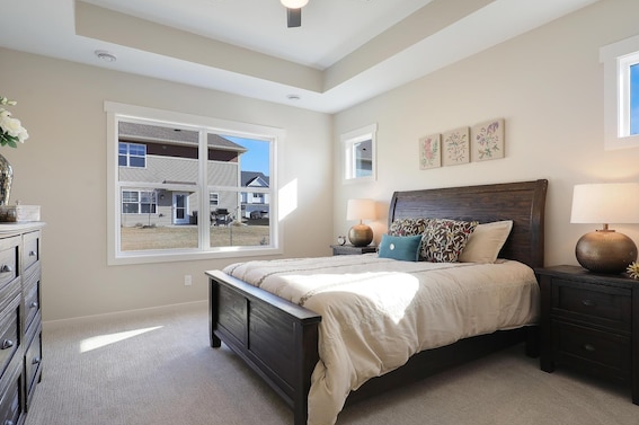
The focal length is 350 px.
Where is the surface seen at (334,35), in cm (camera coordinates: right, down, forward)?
(15, -186, 375)

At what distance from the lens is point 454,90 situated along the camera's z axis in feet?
12.4

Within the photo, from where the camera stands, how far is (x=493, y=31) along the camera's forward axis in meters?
3.14

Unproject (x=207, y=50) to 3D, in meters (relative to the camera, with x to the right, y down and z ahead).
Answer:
(-1.18, -1.72, 3.76)

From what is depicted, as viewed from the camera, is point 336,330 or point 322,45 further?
point 322,45

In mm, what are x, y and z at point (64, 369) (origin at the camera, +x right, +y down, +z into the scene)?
(-1879, 1157, 2547)

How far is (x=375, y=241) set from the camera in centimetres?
482

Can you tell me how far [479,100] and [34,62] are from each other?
442 centimetres

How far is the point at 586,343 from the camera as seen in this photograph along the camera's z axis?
7.69 feet

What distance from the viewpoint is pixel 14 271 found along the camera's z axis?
1.65m

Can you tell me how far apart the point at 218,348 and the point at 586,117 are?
3.50m

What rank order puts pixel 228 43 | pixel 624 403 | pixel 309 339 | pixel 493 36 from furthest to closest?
pixel 228 43 → pixel 493 36 → pixel 624 403 → pixel 309 339

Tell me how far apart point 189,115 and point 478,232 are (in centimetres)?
349

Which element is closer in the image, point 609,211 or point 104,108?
point 609,211

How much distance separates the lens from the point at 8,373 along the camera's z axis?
59.9 inches

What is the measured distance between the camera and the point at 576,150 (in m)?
2.84

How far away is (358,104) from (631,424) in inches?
170

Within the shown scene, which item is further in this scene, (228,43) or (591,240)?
(228,43)

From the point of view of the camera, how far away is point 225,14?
131 inches

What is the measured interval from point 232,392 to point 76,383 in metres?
1.09

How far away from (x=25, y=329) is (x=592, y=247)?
3476mm

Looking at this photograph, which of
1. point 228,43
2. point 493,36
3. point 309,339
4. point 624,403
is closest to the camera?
point 309,339

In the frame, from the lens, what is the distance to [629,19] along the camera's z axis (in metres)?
2.57
